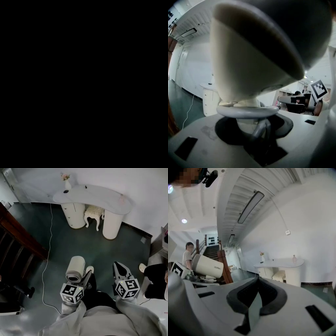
The white curved table at [281, 263] lies at roughly 0.8 m from the camera.
Going straight from the white curved table at [281, 263] to the surface at [243, 245] covers 2.5 m.
The z-distance from the camera to the surface at [267, 263] is 1.0 m.
In this image, the depth of the surface at [268, 225] is roughly 1.3 m.
